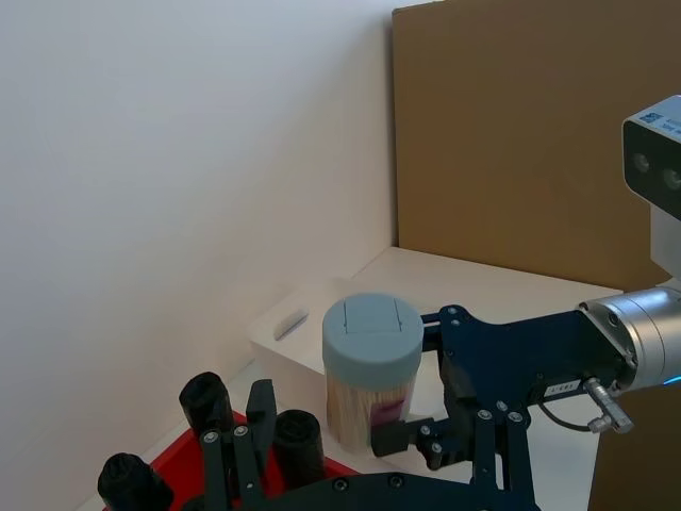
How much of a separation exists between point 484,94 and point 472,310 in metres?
0.408

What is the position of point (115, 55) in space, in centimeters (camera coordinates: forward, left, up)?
(43.8, 23.9, 20.4)

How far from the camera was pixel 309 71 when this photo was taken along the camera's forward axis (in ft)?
2.264

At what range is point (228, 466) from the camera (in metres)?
0.147

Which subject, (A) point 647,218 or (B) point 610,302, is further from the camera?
(A) point 647,218

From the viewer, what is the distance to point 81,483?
481mm

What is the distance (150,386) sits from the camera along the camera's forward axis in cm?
53.8

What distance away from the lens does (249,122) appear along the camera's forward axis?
1.989 ft

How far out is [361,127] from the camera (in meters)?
0.851

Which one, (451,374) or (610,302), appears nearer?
(451,374)

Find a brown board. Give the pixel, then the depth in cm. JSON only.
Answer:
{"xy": [533, 138], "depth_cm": 77.0}

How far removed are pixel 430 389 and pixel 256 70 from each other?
519 millimetres

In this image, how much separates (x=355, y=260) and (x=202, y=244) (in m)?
0.417

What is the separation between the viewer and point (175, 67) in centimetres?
49.6

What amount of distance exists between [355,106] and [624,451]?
912mm

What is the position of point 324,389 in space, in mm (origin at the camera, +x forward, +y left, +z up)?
(501, 22, -167)

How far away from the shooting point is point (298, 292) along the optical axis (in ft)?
2.192

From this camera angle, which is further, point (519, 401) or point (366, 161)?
point (366, 161)
